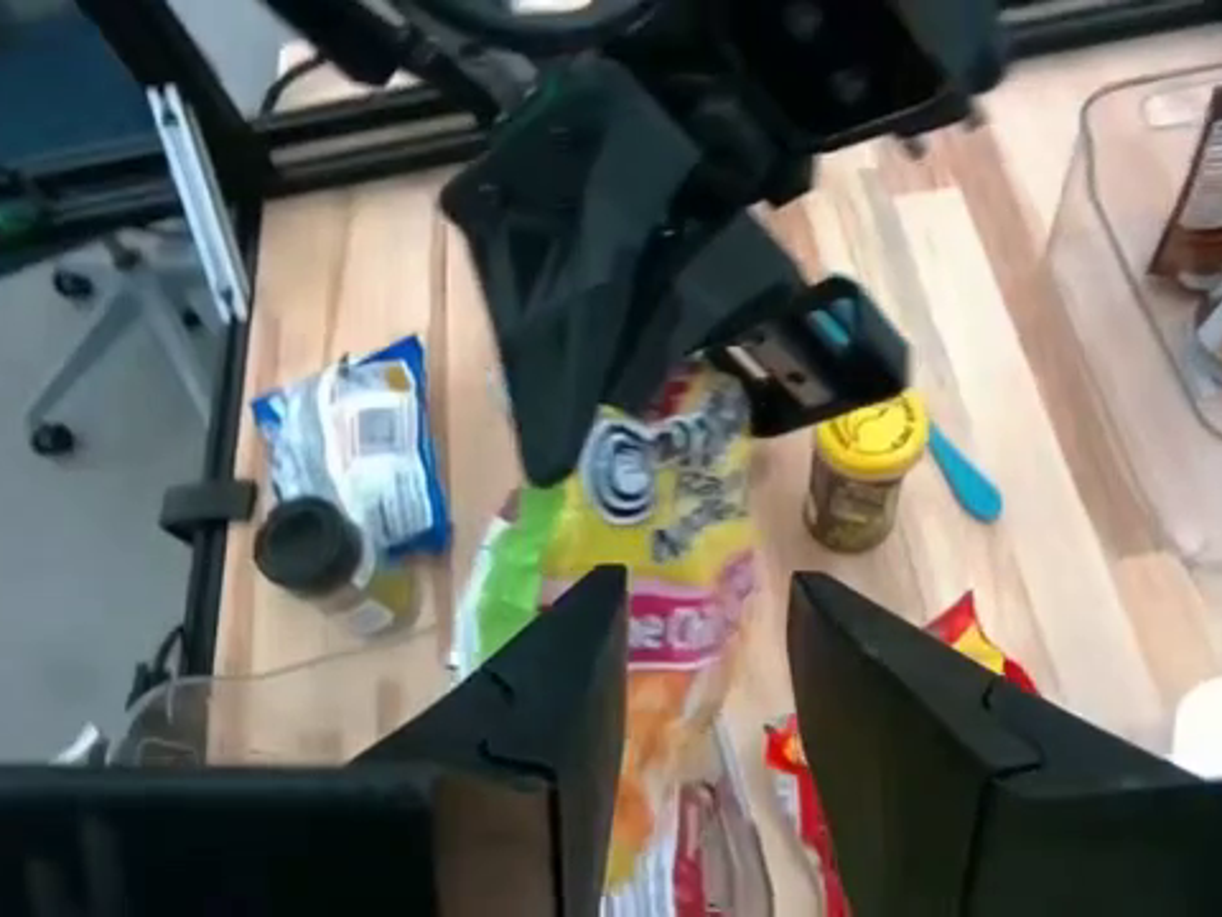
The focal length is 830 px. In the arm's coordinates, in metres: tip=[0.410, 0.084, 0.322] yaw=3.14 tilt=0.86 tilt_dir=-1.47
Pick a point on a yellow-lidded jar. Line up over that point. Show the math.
Yellow-lidded jar: pixel (869, 441)
Where the gripper would land: (743, 821)
Gap right in the image ≈ 0.065 m
Gap up in the image ≈ 0.144 m
Image right, in the arm's axes = (cos(yaw), sin(yaw)) = (cos(3.14), sin(3.14)) = (-1.000, 0.002)
Image up, in the arm's axes = (-sin(yaw), cos(yaw)) = (-0.002, -1.000)
Move = gap right × image right + gap up × image up = 0.065 × (-1.000, 0.002) + 0.144 × (-0.002, -1.000) = (-0.065, -0.144) m
New position = tip + move = (0.410, 0.084) + (-0.065, -0.144) = (0.345, -0.060) m
Distance to move = √((-0.065)² + (-0.144)²) = 0.158 m
Lined up already (within 0.02 m)? 0.158 ≥ 0.02, so no
